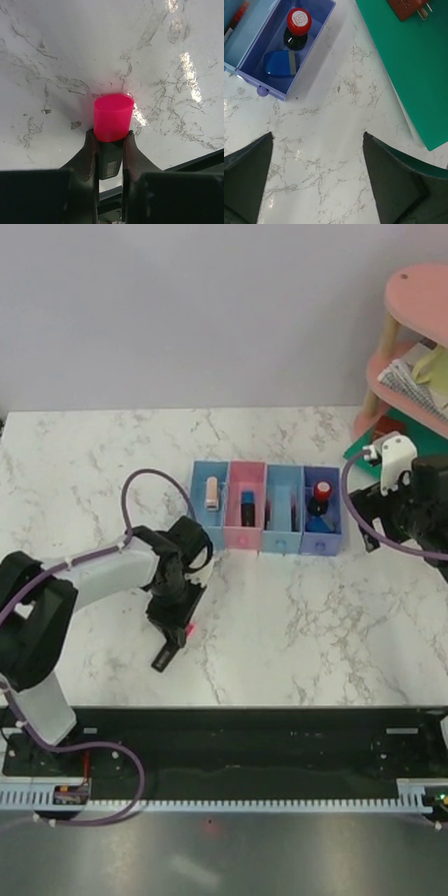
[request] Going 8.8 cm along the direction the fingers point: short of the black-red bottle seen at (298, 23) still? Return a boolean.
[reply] true
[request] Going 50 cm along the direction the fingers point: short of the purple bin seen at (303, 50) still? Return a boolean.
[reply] false
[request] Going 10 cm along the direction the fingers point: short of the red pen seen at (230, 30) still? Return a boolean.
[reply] true
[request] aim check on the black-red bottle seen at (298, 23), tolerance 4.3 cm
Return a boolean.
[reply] true
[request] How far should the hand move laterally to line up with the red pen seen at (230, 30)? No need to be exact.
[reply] left 15 cm
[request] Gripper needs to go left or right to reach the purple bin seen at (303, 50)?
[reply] left
